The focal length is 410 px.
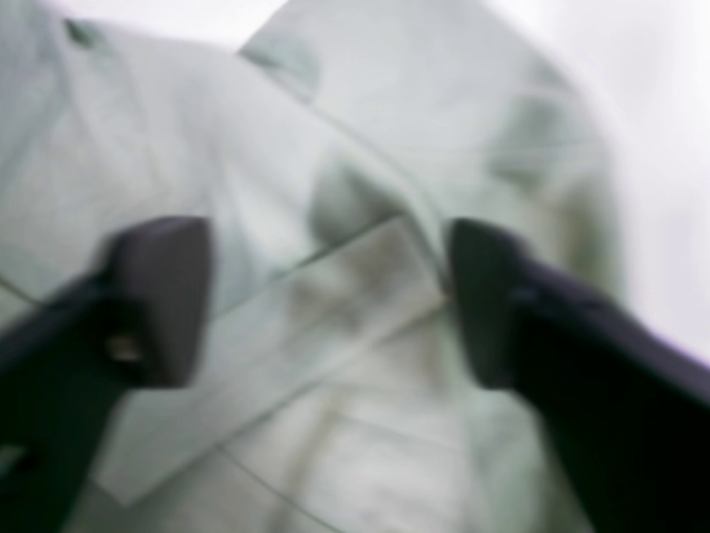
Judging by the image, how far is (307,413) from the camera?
19.9 centimetres

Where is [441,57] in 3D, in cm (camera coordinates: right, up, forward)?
(4.2, 10.1, 20.0)

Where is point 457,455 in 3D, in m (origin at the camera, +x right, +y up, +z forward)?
(0.047, -0.088, 0.192)

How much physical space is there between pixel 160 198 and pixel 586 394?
0.682ft

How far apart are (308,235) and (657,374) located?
0.160 metres

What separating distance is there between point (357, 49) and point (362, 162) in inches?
2.34

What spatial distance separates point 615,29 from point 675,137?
0.056 m

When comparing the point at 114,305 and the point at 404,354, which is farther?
the point at 404,354

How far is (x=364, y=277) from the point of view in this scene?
0.194 m

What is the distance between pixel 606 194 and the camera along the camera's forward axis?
7.39 inches

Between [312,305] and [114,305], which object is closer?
[114,305]

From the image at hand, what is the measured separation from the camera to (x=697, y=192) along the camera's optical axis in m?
0.184

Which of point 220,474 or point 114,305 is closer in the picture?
point 114,305

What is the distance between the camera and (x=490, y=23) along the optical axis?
199 millimetres

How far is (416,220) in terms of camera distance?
0.193m

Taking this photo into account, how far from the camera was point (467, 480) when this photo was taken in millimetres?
191

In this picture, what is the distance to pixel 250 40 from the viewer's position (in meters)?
0.224

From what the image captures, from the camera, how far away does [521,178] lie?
0.633ft

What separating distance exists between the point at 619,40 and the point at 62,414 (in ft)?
0.810

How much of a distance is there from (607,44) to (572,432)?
195 millimetres

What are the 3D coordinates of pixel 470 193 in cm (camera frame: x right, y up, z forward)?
(5.3, 3.4, 19.4)
